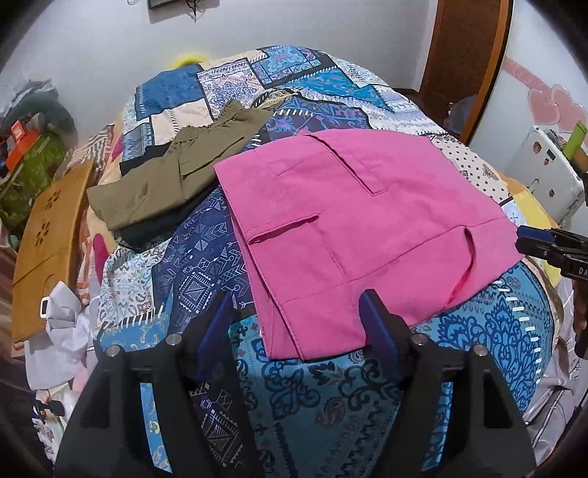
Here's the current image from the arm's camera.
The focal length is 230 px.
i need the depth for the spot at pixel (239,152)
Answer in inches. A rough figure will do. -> Estimated at 12 inches.
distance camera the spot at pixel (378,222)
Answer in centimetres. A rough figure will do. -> Approximately 14 centimetres.
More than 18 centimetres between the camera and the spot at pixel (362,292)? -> No.
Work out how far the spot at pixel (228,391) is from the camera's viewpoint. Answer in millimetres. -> The camera is 103 millimetres from the spot at pixel (228,391).
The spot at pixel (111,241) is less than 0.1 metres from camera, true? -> No.
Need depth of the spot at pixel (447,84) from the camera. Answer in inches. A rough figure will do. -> 55 inches from the camera.
